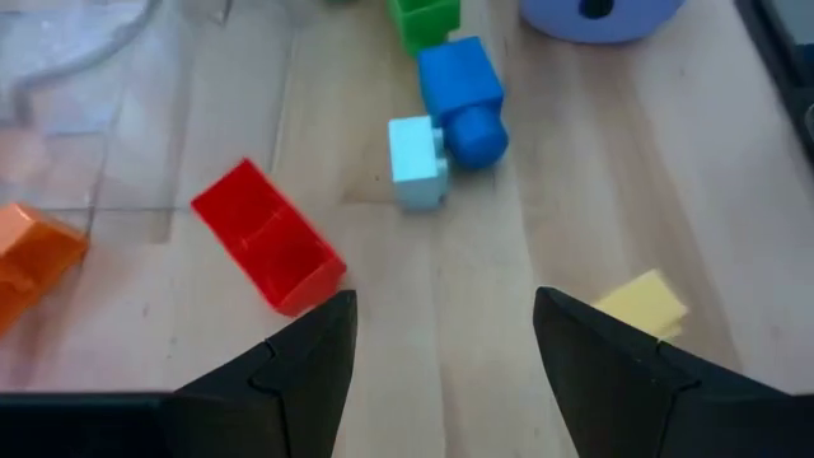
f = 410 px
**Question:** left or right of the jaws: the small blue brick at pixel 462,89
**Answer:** right

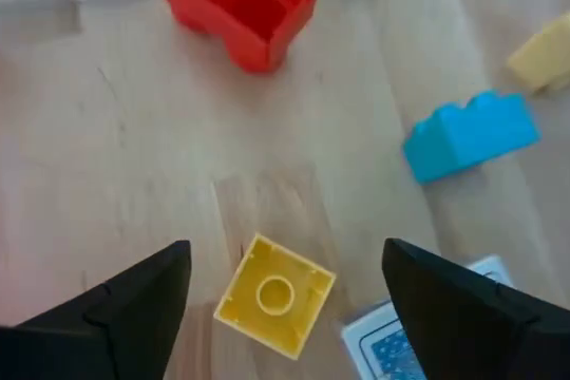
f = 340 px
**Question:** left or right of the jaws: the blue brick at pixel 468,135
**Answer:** right

